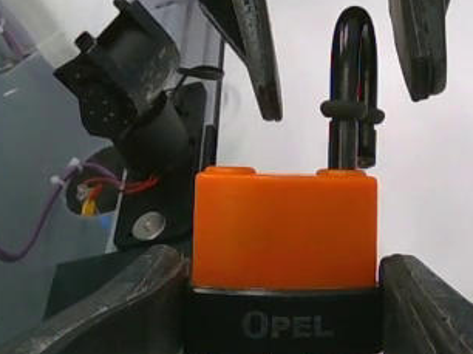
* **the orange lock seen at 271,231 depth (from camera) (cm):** 13.1
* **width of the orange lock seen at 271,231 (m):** 0.025
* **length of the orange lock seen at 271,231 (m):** 0.040
